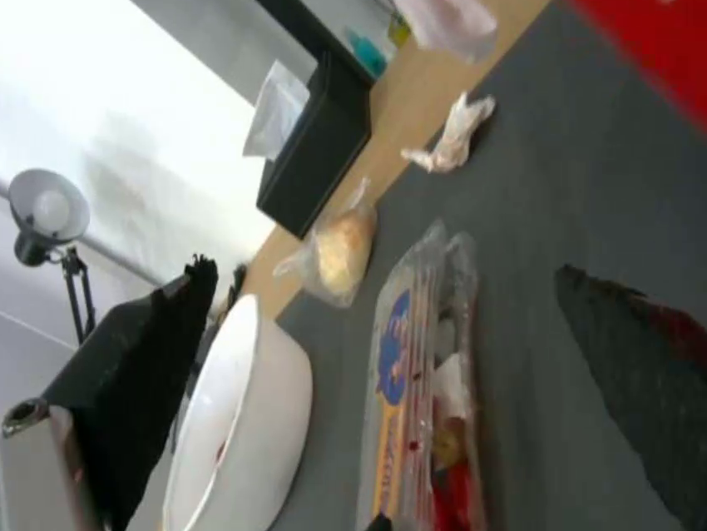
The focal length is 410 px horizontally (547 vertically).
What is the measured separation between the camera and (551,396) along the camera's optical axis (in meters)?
0.25

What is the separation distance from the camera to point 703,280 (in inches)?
8.05

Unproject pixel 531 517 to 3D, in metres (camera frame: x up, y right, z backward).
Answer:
(-0.108, 0.102, -0.229)

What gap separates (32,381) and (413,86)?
1.19 metres

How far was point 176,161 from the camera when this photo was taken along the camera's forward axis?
33.35 inches

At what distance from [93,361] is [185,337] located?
2.8 centimetres

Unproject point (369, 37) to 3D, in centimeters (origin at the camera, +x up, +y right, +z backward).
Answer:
(49.3, 4.6, -116.4)

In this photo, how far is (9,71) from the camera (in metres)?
0.74

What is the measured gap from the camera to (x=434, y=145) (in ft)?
1.52

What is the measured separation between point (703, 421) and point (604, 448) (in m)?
0.16

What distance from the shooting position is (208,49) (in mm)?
738

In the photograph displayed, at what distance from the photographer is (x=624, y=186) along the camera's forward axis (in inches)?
10.18

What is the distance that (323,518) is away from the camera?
1.244ft

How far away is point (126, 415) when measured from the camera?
3.27 inches

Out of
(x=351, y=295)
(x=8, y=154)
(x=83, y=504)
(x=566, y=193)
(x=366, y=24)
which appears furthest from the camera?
(x=366, y=24)

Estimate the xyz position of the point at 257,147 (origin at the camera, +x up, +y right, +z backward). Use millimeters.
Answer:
(152, -165, -694)

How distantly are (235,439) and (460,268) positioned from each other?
245 mm

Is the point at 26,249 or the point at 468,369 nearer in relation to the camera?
the point at 468,369

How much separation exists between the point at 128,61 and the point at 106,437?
0.79m

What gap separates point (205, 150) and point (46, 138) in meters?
0.34

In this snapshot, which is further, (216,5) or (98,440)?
(216,5)

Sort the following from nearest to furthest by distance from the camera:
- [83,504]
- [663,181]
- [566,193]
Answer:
[83,504] < [663,181] < [566,193]

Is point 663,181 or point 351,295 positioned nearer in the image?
point 663,181
